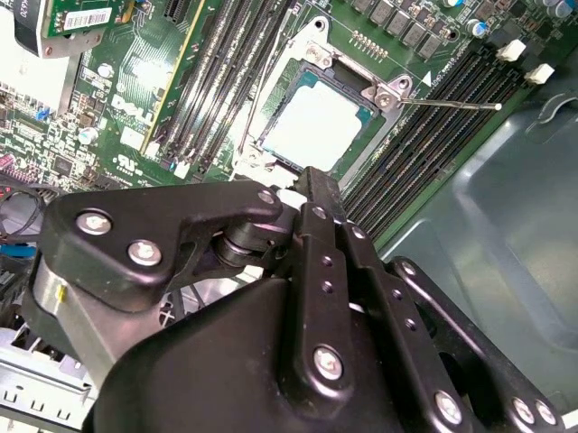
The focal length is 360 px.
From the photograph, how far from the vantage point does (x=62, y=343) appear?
0.08 metres

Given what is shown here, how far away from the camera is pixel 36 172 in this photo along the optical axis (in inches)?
9.73

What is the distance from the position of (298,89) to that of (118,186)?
143mm

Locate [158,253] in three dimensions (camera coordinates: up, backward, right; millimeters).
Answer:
(-8, -75, -27)

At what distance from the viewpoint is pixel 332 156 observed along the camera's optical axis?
218mm

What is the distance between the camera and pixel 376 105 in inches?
8.05

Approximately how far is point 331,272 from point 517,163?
0.15 metres

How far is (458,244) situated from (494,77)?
0.305 ft

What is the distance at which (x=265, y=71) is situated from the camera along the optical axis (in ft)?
0.66

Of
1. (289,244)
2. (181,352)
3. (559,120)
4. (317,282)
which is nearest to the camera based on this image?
(181,352)

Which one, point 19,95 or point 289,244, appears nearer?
point 289,244

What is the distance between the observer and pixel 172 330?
0.216 ft

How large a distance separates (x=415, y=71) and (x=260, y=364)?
0.18 metres

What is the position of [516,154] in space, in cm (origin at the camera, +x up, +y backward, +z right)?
(3.2, -19.3, 12.4)

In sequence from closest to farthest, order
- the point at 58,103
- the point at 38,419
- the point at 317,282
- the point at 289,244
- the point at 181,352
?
the point at 181,352
the point at 317,282
the point at 289,244
the point at 58,103
the point at 38,419

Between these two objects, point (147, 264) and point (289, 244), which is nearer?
point (147, 264)

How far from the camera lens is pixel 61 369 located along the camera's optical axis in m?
0.24

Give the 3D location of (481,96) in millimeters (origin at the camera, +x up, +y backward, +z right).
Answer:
(65, -199, 109)

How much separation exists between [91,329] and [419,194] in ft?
0.69

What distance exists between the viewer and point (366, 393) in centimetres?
7.1

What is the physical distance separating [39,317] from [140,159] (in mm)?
174

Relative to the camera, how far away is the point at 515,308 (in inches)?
5.86

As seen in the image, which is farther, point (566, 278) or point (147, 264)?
point (566, 278)
